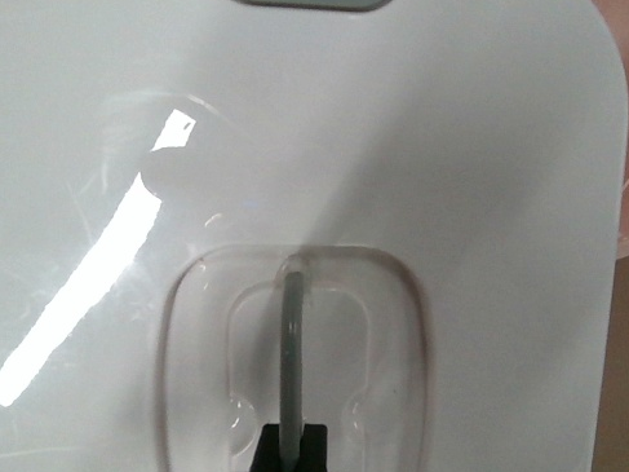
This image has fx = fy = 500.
Check: pixel <388, 387> nearer than 30 cm to camera?
yes

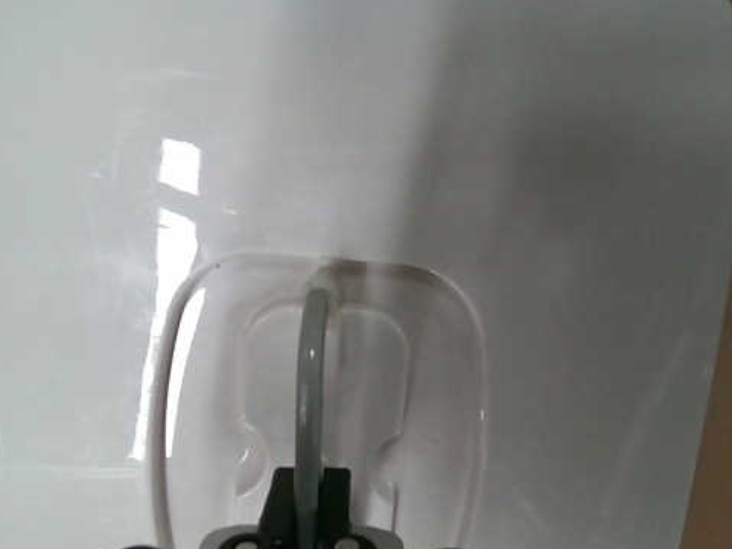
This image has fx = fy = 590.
Check: pixel <405, 146> nearer than 10 cm to camera?
no

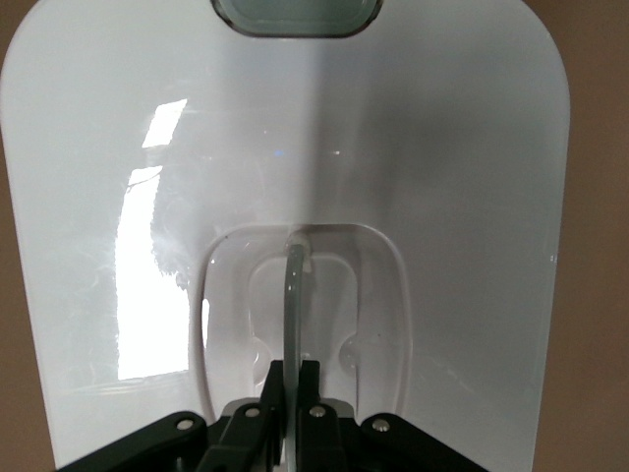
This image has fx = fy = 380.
Check: pixel <329, 409> nearer than 15 cm to camera?
yes

